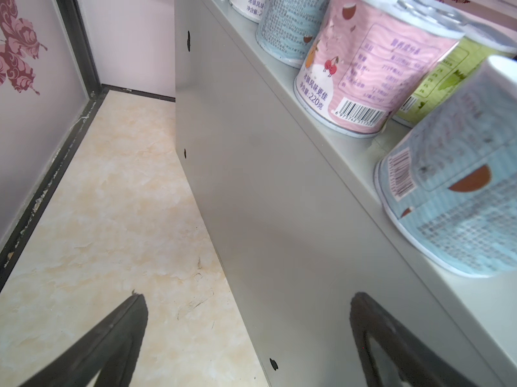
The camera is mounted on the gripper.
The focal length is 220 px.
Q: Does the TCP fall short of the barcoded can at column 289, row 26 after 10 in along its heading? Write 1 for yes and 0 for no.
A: 0
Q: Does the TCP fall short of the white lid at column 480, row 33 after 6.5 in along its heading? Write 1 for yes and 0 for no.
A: 0
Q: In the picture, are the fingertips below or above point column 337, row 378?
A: above
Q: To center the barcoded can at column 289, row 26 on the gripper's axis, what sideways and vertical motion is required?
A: right by 1.4 in, up by 4.5 in
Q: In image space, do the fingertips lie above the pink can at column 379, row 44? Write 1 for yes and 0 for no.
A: 0
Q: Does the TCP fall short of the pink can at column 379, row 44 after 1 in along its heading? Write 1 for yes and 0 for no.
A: 1
